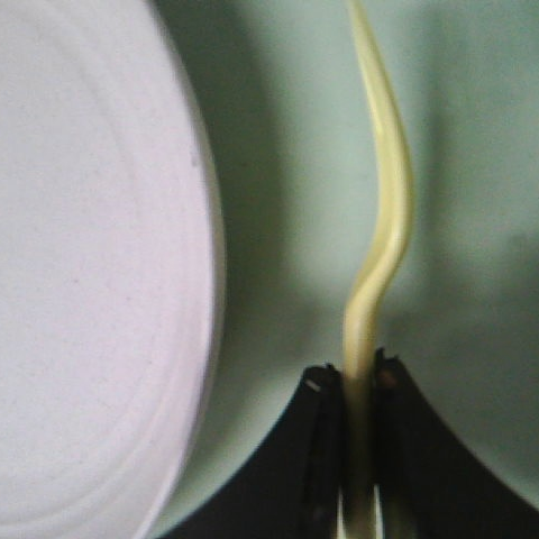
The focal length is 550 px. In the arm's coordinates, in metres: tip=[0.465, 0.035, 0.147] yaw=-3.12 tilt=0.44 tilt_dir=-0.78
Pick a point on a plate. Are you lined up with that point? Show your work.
Plate: at (106, 246)
Where the gripper would land: (386, 379)
Offset right in the image ≈ -0.079 m
Offset up in the image ≈ 0.035 m
Image right, in the arm's axes = (cos(yaw), sin(yaw)) = (cos(-3.12), sin(-3.12)) = (-1.000, -0.022)
Image up, in the arm's axes = (-sin(yaw), cos(yaw)) = (0.022, -1.000)
Move = offset right * image right + offset up * image up = -0.079 * (-1.000, -0.022) + 0.035 * (0.022, -1.000) = (0.080, -0.033) m
New position = tip + move = (0.465, 0.035) + (0.080, -0.033) = (0.545, 0.002) m
Distance to move = sqrt(0.080^2 + (-0.033)^2) = 0.087 m
Lined up (within 0.02 m)? 0.087 >= 0.02, so no
